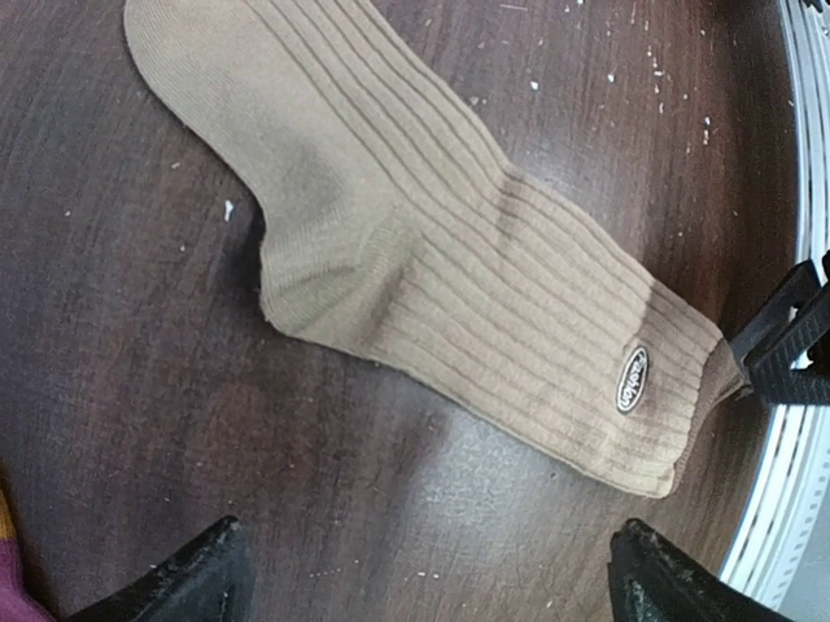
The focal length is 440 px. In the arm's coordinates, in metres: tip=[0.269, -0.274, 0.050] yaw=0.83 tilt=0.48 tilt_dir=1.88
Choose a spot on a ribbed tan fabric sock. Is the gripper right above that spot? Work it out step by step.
Ribbed tan fabric sock: at (419, 255)
Going straight down, the gripper lands at: (396, 485)
Offset right in the image ≈ 0.007 m
Offset up in the image ≈ 0.074 m
Image right, in the arm's axes = (cos(yaw), sin(yaw)) = (cos(0.83), sin(0.83)) = (0.675, 0.738)
Image up, in the arm's axes = (-sin(yaw), cos(yaw)) = (-0.738, 0.675)
Move = offset right × image right + offset up × image up = 0.007 × (0.675, 0.738) + 0.074 × (-0.738, 0.675) = (-0.050, 0.055) m
New position = tip + move = (0.269, -0.274) + (-0.050, 0.055) = (0.219, -0.219) m
Length of the move = √((-0.050)² + 0.055²) = 0.074 m
Lined up (within 0.02 m)? 0.074 ≥ 0.02, so no
